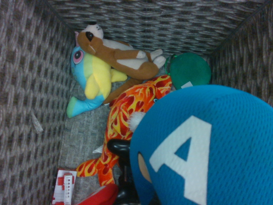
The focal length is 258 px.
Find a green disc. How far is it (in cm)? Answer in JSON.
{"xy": [187, 68], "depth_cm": 60.4}
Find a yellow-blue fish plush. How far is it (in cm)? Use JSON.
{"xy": [92, 81], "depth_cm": 57.2}
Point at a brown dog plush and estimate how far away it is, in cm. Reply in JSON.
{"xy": [115, 54], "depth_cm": 54.5}
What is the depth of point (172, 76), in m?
0.61
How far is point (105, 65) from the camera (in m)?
0.58
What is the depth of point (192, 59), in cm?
61.0
